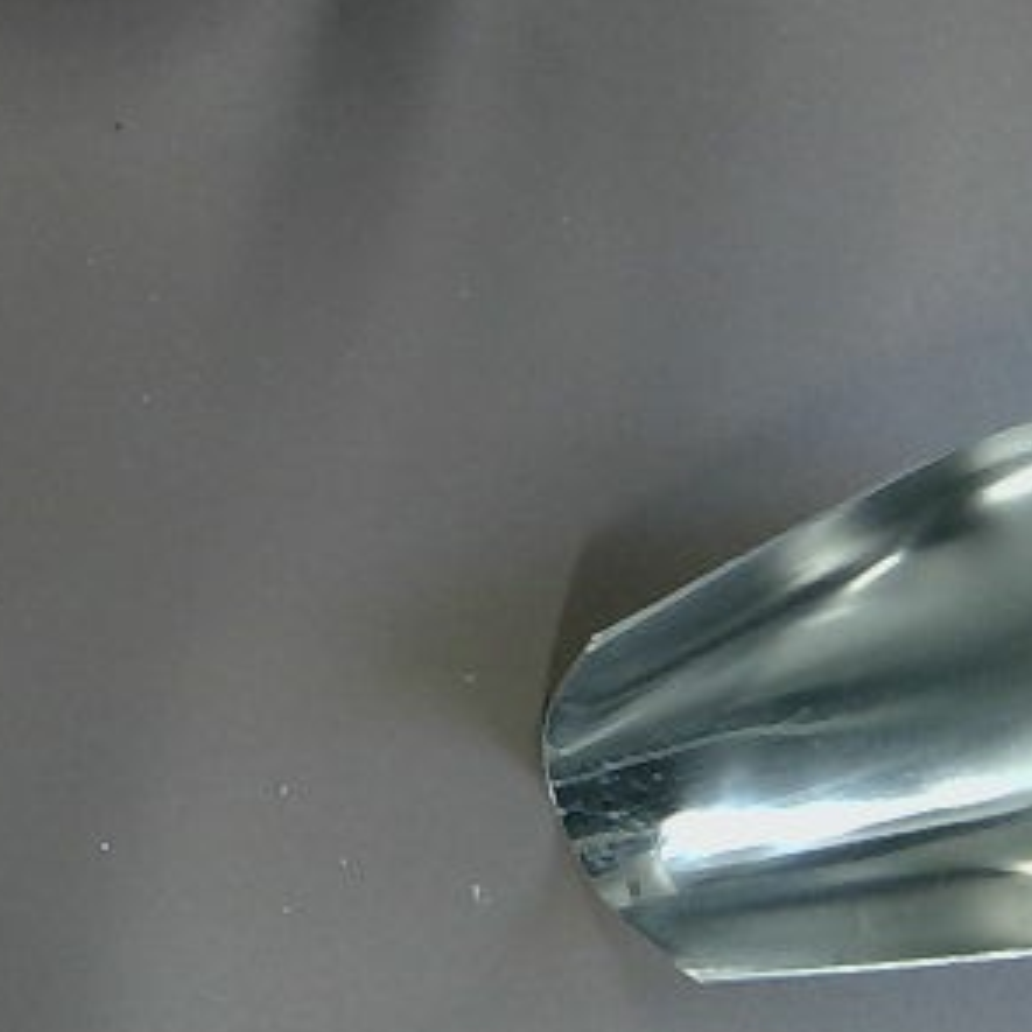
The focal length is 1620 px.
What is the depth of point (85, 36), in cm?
32.4
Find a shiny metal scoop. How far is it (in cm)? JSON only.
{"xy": [984, 701], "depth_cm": 30.8}
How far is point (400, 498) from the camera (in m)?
0.33
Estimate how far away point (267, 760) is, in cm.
32.4
